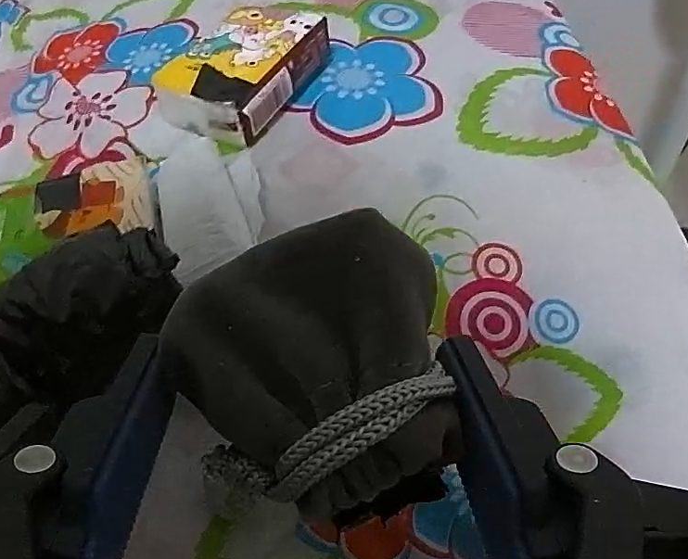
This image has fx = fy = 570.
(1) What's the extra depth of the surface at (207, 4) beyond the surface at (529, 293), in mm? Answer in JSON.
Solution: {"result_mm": 126}
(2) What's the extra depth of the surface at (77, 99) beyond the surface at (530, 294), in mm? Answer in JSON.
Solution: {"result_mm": 73}
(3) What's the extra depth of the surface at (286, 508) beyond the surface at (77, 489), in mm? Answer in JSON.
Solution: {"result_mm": 72}
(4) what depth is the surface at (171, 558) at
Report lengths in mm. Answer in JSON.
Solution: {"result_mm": 135}
